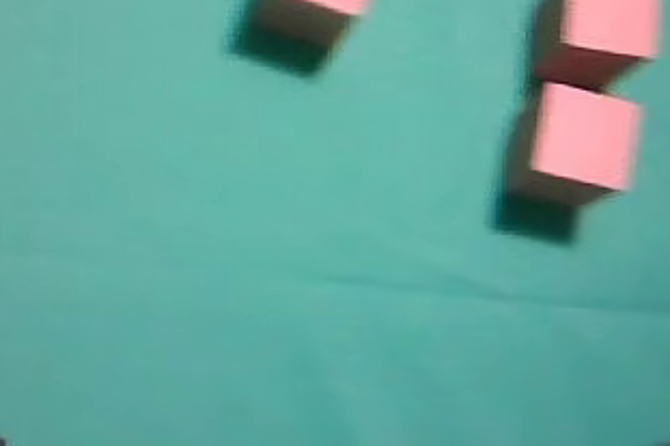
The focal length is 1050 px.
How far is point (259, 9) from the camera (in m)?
0.34
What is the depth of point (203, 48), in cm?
33.7
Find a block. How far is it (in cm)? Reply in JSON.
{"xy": [578, 136], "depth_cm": 32.9}
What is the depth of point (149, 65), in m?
0.33
